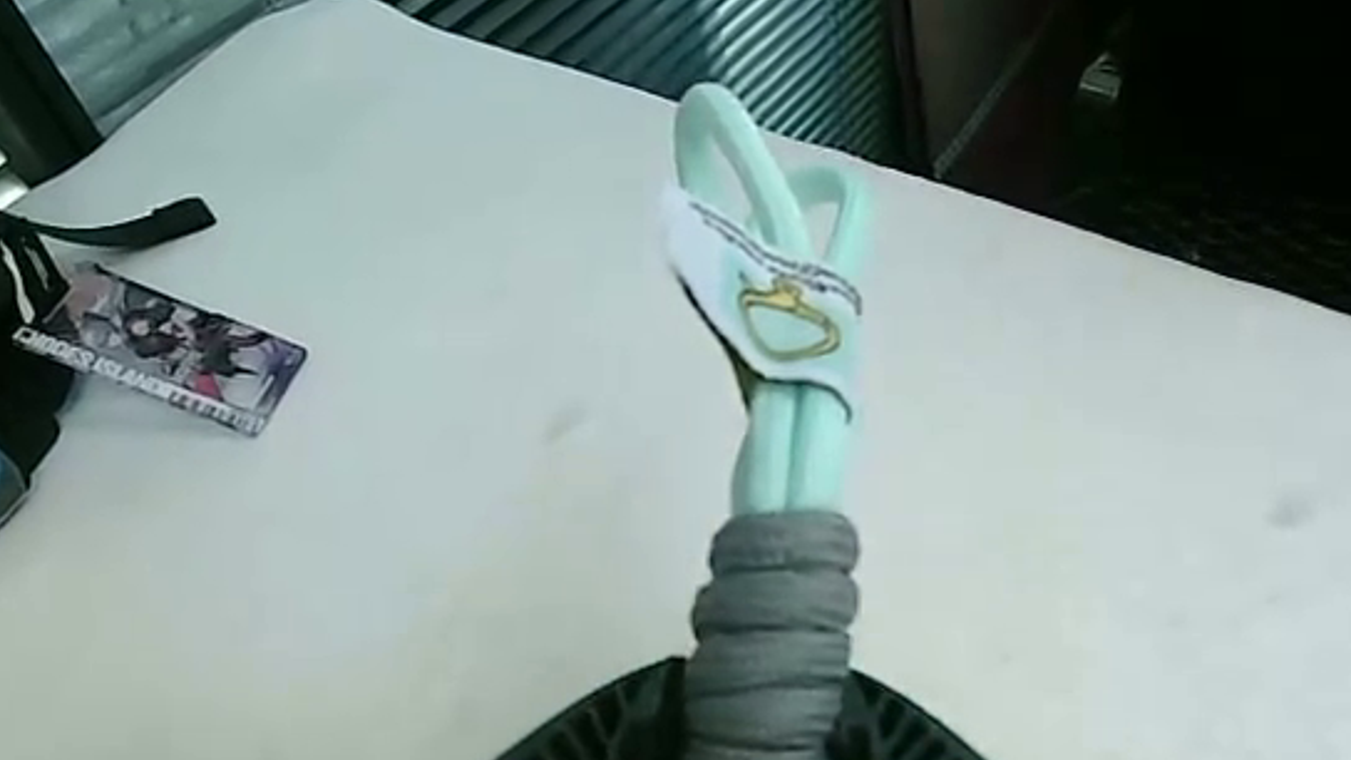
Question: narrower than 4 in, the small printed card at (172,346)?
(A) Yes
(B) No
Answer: A

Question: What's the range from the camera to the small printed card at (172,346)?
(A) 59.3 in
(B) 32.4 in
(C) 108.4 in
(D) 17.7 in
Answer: D

